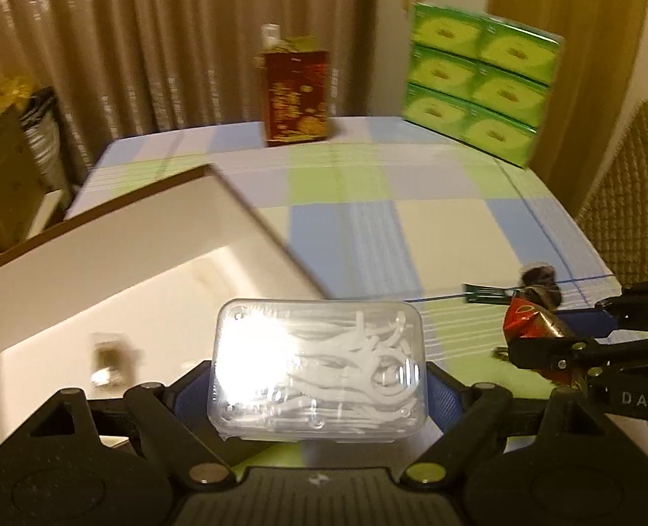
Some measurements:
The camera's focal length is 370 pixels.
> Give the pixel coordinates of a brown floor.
The camera can't see the brown floor from here.
